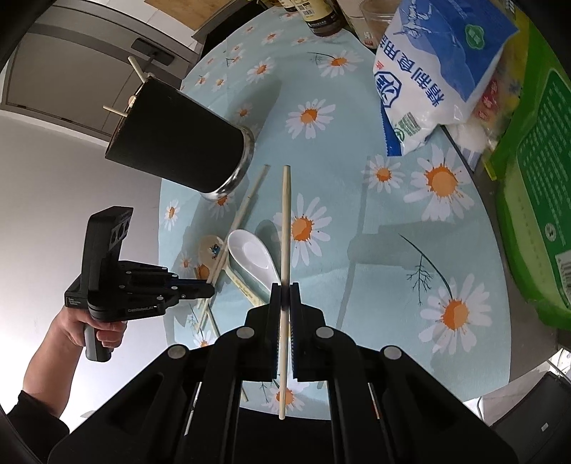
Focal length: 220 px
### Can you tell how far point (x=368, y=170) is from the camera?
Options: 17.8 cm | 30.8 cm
17.8 cm

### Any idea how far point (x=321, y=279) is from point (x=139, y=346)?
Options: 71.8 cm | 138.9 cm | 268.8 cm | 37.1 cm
138.9 cm

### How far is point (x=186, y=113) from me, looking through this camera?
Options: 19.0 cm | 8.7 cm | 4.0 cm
19.0 cm

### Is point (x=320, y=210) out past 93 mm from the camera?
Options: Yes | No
Yes

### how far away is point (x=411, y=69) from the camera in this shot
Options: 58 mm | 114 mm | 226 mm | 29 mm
114 mm

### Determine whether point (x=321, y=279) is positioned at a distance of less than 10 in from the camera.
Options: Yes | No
Yes

